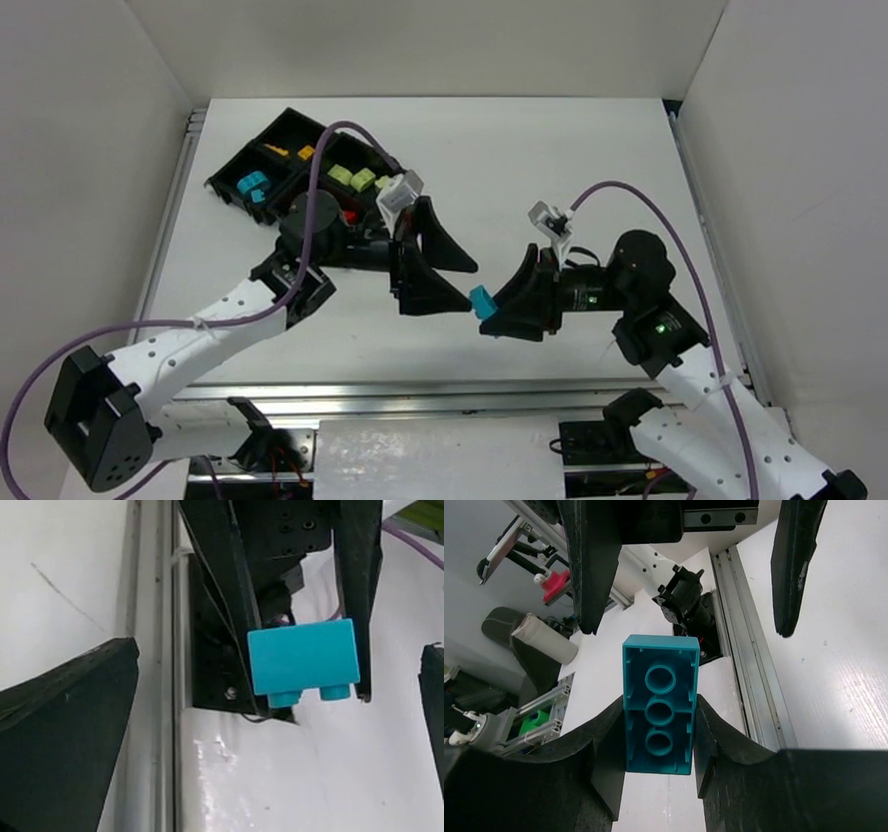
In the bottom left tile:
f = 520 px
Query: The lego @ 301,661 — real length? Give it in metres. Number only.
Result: 0.032
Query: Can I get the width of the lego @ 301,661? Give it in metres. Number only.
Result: 0.019
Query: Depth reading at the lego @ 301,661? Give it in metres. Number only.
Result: 0.156
